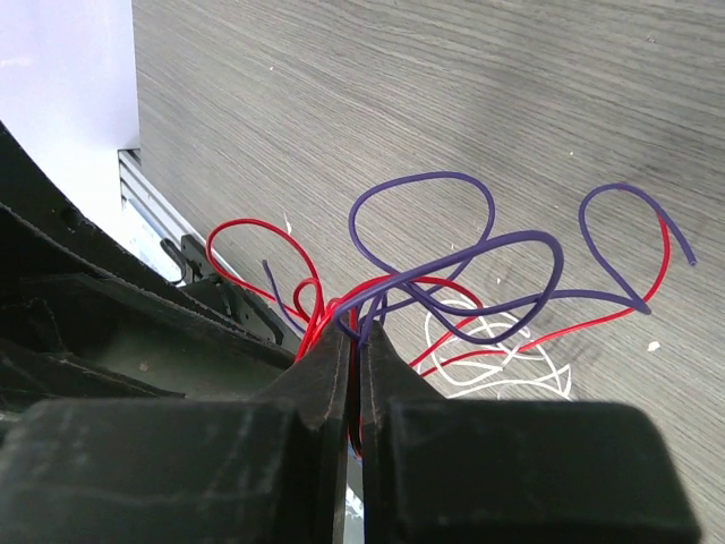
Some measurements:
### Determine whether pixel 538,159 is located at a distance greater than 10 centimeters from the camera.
Yes.

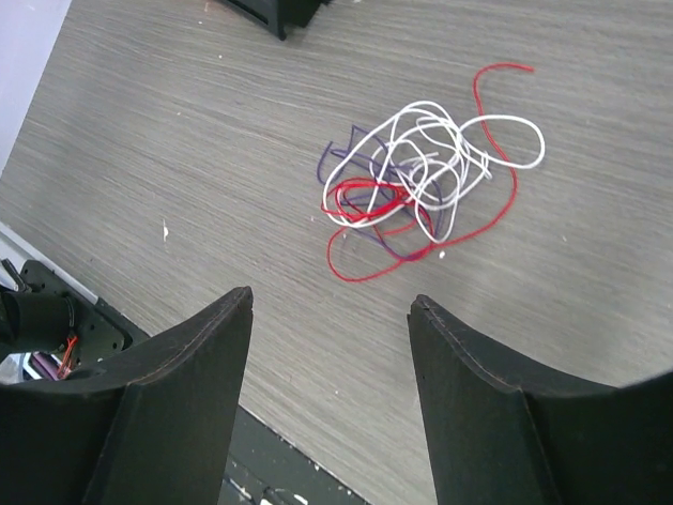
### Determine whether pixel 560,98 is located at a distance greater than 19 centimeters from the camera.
Yes.

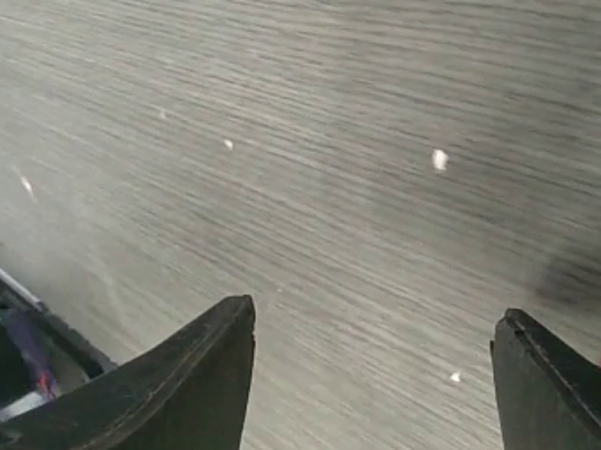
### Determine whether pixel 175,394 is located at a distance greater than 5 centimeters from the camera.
Yes.

